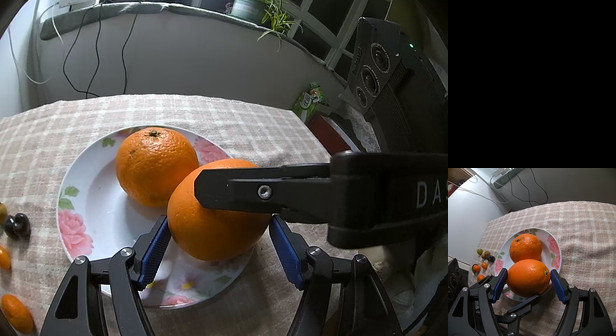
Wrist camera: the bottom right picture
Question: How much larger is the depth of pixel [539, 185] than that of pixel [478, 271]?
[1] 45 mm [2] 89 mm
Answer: 2

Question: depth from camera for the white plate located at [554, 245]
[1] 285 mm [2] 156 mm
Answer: 2

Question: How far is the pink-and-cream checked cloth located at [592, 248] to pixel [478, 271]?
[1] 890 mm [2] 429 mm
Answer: 2

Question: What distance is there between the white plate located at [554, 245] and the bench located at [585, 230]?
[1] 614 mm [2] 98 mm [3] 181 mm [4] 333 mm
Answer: 2

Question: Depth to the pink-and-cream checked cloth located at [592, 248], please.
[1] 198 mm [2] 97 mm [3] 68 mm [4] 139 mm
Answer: 4

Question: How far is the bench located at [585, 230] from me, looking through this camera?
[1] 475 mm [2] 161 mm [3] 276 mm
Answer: 2

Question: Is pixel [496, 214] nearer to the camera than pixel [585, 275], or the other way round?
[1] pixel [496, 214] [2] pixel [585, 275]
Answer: 2

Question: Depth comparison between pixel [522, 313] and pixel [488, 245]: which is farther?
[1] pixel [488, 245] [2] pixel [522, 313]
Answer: 1

